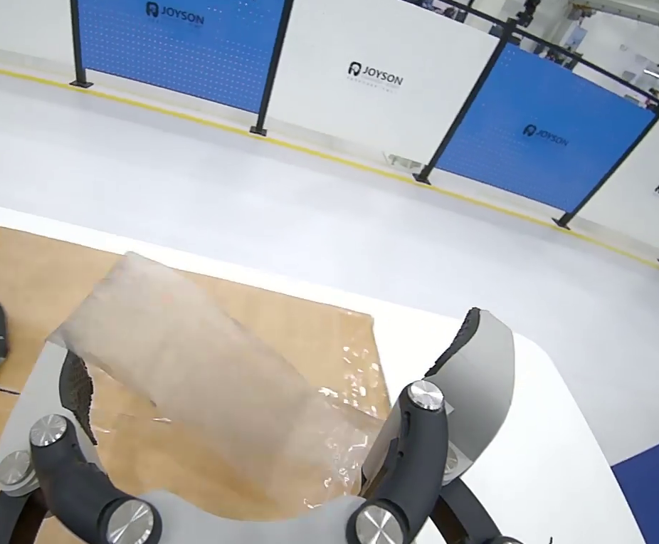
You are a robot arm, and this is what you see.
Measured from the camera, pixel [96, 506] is 5.2 centimeters away.
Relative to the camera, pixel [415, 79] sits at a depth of 265.6 centimeters.
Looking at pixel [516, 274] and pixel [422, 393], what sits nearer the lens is pixel [422, 393].
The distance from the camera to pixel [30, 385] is 8.0 centimeters.
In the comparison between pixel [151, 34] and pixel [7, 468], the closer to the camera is pixel [7, 468].
